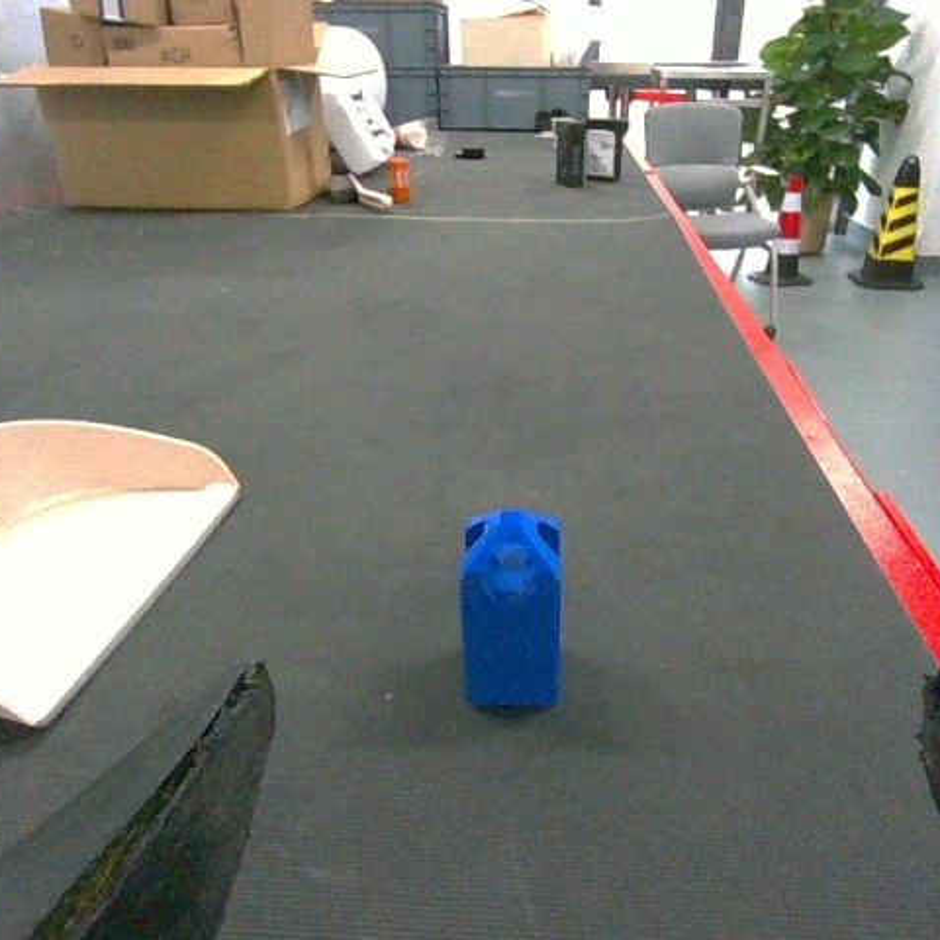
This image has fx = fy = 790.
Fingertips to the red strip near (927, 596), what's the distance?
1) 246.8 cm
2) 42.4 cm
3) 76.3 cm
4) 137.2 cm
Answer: 2)
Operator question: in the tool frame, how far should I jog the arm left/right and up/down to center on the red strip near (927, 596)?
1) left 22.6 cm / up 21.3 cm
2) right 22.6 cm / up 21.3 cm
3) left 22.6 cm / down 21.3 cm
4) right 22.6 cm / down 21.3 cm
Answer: 4)
